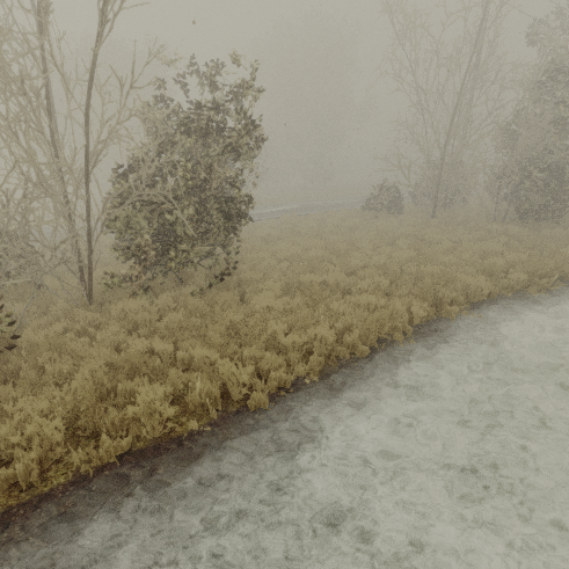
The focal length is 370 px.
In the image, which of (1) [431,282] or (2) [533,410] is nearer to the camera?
(2) [533,410]

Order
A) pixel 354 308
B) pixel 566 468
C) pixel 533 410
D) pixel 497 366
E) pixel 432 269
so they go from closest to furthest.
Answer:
pixel 566 468 < pixel 533 410 < pixel 497 366 < pixel 354 308 < pixel 432 269

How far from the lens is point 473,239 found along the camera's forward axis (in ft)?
49.9

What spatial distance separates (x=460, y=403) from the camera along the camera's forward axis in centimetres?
584

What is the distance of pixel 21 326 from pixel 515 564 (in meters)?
9.18

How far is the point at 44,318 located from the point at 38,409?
4281 millimetres

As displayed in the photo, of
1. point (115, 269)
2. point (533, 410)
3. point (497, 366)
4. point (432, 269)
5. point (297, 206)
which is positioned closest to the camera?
point (533, 410)

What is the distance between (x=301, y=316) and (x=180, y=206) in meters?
3.86

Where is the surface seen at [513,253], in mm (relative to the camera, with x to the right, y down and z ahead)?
(7203, -941, 12472)

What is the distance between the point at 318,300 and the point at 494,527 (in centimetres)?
549

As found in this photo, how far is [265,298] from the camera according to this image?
840 centimetres

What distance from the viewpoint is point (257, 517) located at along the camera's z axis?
3812mm

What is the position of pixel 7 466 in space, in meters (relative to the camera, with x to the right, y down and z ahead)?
(-3.43, 2.25, 4.19)

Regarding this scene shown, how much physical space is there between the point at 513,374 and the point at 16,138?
9894 mm

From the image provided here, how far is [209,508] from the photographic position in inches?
152

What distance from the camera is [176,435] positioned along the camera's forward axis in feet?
15.7

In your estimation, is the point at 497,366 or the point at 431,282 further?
the point at 431,282

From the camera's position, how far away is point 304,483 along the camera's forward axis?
14.0 feet

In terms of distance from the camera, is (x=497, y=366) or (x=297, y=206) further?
(x=297, y=206)

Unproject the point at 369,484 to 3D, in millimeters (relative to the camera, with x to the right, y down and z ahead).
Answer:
(978, 2355, 4295)

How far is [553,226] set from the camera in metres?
17.8

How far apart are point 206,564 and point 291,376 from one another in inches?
112

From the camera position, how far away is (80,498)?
383cm
